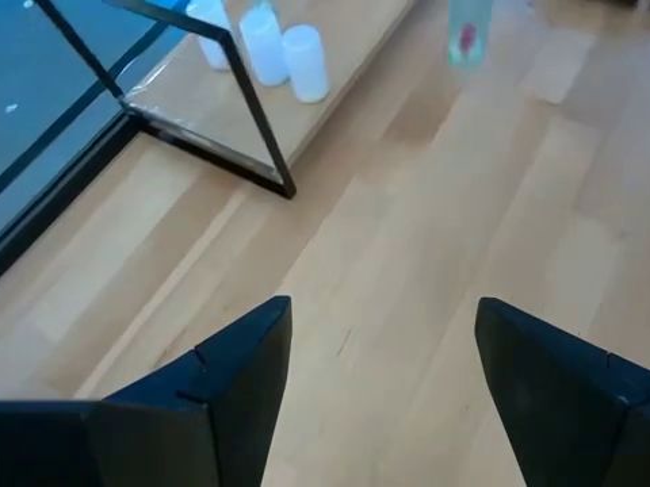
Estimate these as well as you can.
Q1. 0.8 meters: is the spot at pixel x=329, y=39 farther than that from the camera? Yes or no?
A1. No

Q2. 0.7 meters: is the spot at pixel x=362, y=125 farther than that from the camera? Yes or no?
A2. No

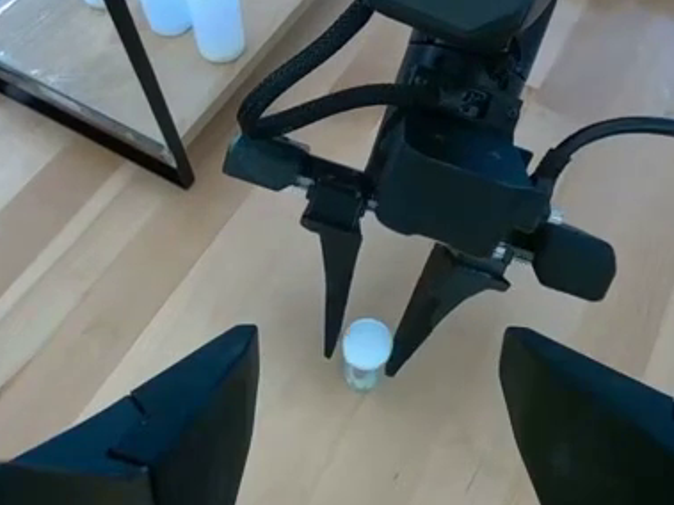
Q3. 0.08 meters: is the spot at pixel x=493, y=212 farther than that from the camera? Yes or no?
A3. Yes

Q4. 0.34 meters: is the spot at pixel x=433, y=31 farther than that from the camera? Yes or no?
A4. No

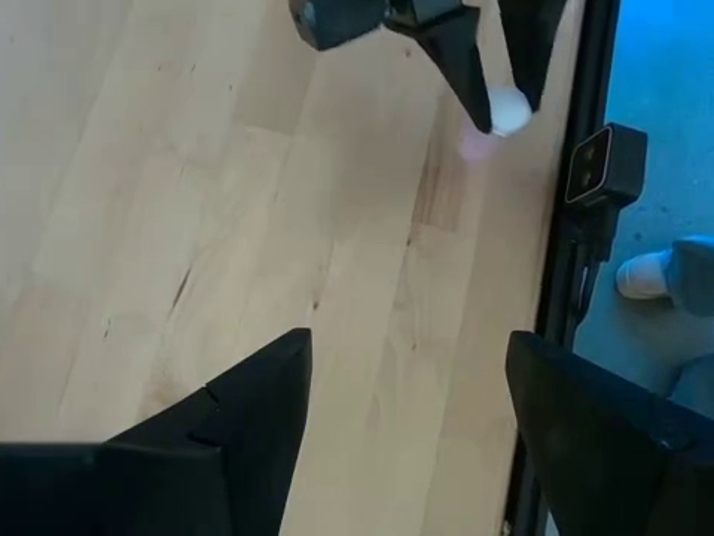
Q5. 0.08 meters: is the spot at pixel x=180, y=498 farther than that from the camera? Yes or no?
A5. No

Q6. 0.65 meters: is the spot at pixel x=667, y=355 farther than that from the camera? Yes or no?
A6. Yes

